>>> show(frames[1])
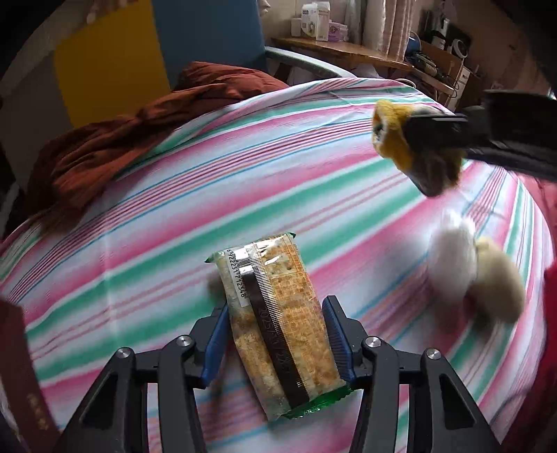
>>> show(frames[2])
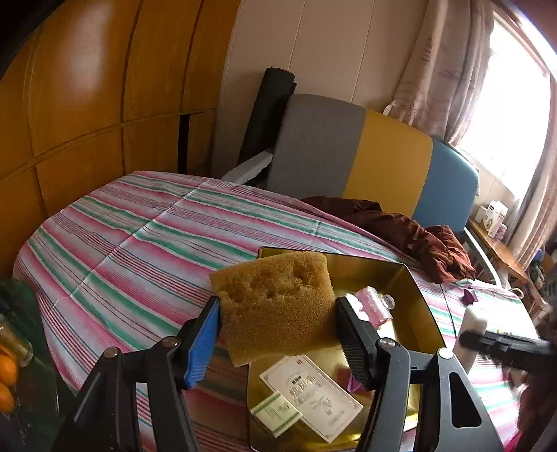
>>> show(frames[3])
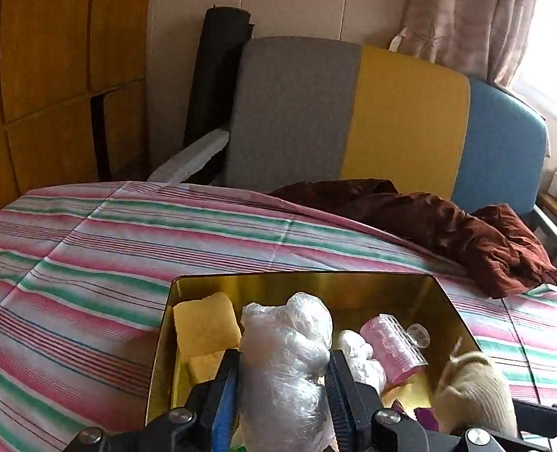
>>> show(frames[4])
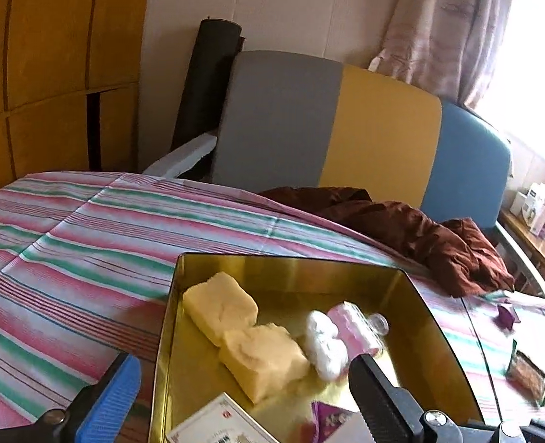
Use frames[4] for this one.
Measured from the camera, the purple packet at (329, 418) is 0.186 meters away.
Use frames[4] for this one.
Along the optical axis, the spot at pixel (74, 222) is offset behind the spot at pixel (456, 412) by 0.199 meters.
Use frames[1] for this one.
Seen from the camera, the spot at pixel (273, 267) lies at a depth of 0.113 meters.
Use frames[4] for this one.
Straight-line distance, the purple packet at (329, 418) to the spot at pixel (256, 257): 0.185 meters.
